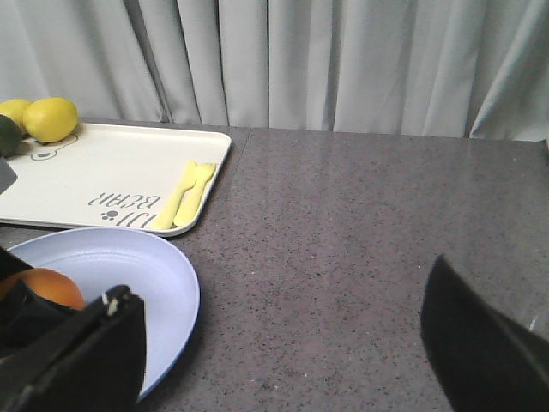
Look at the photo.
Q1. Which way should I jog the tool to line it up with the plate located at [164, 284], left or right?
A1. Going by the photo, left.

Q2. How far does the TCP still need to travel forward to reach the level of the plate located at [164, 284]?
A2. 0.251 meters or so.

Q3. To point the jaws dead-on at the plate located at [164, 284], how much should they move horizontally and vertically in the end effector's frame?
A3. It's 0.108 meters left and 0.151 meters down in the gripper's frame.

